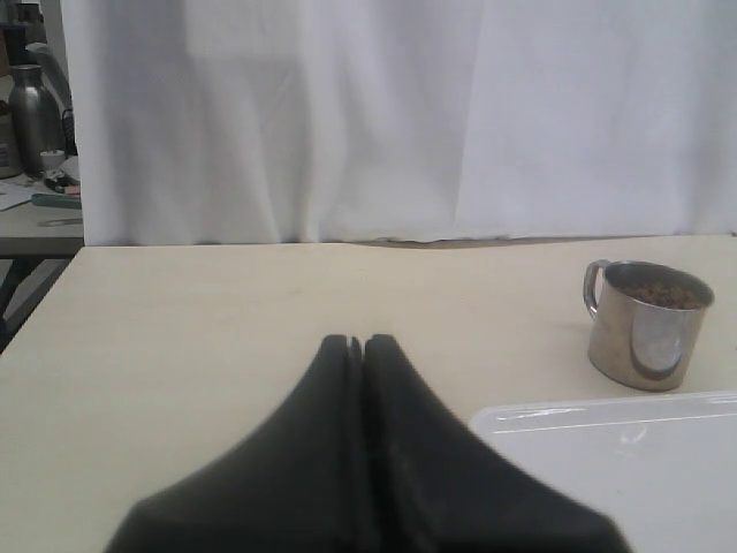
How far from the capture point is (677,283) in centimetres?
48.1

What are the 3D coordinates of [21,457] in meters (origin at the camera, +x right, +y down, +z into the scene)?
(-0.229, 0.137, 0.380)

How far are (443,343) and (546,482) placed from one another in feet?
0.54

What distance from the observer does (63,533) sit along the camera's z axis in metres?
0.33

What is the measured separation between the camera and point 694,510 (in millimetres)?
352

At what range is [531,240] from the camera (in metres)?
0.73

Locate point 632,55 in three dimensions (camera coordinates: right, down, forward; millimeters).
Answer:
(296, -217, 636)

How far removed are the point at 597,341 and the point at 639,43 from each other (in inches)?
13.95

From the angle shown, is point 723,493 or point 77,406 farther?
point 77,406

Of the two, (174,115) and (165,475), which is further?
(174,115)

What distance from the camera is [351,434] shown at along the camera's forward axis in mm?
92

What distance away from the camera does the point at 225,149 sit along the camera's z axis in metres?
0.63

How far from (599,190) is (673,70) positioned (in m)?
0.15

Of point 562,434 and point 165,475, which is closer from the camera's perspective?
point 165,475

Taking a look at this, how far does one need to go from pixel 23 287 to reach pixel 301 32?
47.5cm

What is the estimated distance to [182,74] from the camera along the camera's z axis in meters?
0.59

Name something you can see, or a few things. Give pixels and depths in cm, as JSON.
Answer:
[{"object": "mug", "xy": [645, 324], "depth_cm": 44.2}, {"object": "tray", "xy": [622, 462], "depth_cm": 38.6}, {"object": "steel flask", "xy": [35, 115], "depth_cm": 89.5}]

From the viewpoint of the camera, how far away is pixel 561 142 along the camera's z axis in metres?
0.67
